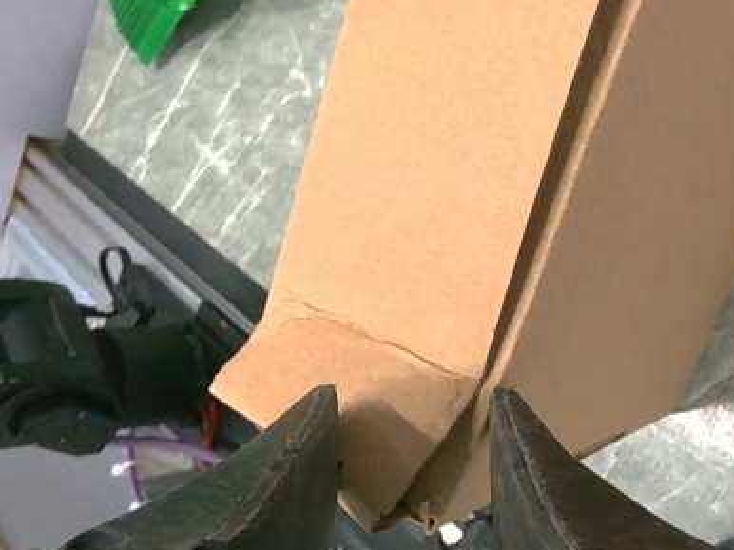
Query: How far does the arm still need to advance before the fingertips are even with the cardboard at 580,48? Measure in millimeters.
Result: 41 mm
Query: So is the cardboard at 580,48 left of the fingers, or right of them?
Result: right
